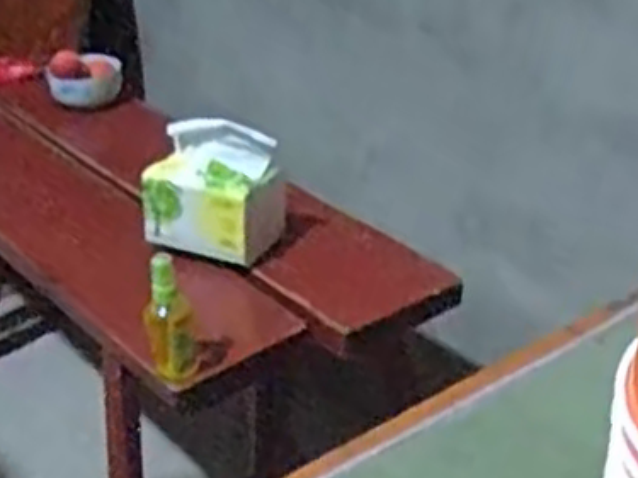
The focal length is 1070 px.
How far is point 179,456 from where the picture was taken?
134.8 cm

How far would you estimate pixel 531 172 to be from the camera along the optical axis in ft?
4.014

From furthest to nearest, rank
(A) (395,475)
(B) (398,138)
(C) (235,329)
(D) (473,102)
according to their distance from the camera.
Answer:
(B) (398,138) → (D) (473,102) → (C) (235,329) → (A) (395,475)

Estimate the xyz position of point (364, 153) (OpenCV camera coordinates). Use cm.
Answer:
(6.2, -11.6, 147.7)

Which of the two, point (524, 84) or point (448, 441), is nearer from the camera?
point (448, 441)

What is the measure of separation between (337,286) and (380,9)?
419 millimetres

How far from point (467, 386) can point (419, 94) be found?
776 mm

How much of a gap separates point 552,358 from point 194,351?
1.453ft

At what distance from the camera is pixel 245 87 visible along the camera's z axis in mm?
1676

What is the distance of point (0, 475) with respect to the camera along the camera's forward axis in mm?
1553

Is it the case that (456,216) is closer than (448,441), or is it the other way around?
(448,441)

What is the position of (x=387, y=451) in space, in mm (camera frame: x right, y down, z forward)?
(37, 116, 579)

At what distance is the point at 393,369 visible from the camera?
1125 millimetres

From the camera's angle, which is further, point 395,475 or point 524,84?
point 524,84

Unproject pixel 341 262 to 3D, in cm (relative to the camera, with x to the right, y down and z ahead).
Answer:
(2.4, 2.6, 116.2)

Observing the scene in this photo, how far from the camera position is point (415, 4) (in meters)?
1.295

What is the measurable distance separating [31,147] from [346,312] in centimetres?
71.4

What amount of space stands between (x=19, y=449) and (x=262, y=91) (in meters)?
0.750

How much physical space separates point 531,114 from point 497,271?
21.8 centimetres

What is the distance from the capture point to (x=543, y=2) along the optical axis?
1132 mm

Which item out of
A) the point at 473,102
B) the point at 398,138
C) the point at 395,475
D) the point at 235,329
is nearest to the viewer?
the point at 395,475

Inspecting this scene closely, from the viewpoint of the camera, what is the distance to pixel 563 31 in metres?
1.122

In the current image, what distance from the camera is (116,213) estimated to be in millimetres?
1621
